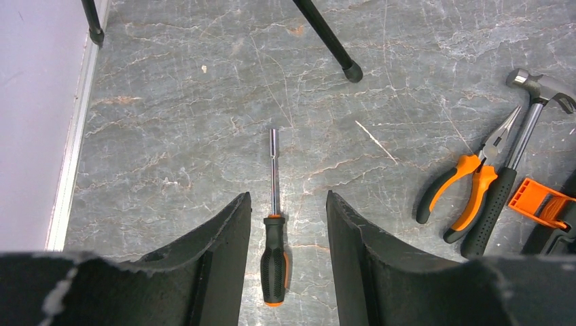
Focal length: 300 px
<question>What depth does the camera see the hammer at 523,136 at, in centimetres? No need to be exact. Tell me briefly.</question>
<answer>Its depth is about 32 cm.</answer>
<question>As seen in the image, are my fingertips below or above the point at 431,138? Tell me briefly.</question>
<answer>The fingertips appear below the point at 431,138 in the image.</answer>
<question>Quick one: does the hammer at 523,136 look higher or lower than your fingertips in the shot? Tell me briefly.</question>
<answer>The hammer at 523,136 is higher in the shot.</answer>
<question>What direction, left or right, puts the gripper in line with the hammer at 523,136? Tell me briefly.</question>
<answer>Pretty sure it's right.</answer>
